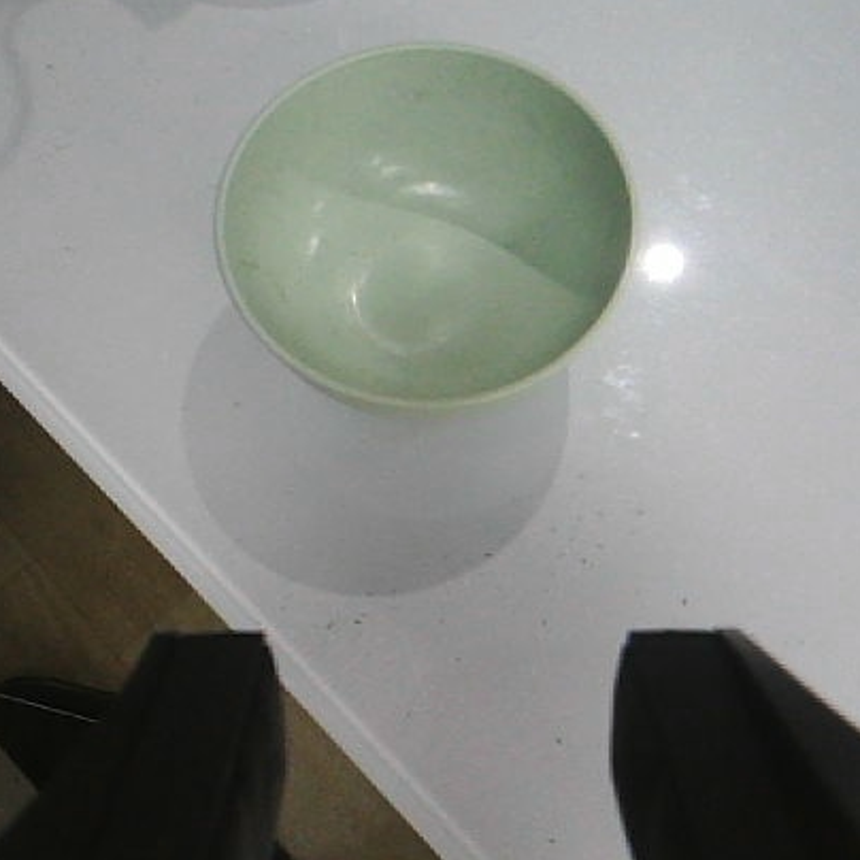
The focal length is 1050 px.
Question: Do you know how wide the green bowl at 426,209 is, in inches?
Answer: 5.1

